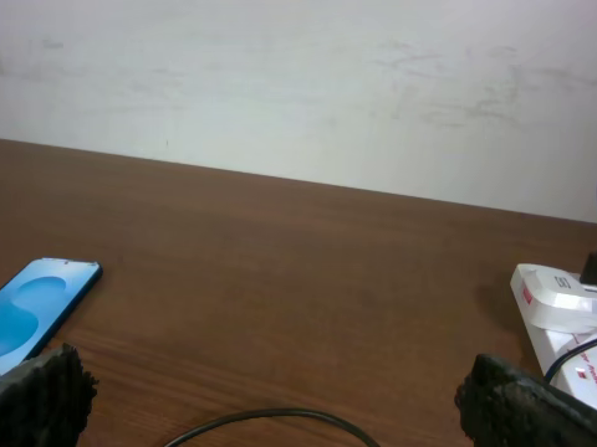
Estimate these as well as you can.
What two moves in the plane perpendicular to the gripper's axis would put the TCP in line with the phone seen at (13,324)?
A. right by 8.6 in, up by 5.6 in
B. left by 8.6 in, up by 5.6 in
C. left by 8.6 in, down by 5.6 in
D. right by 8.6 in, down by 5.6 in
C
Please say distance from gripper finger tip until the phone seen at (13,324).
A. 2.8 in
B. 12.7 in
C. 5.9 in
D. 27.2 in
B
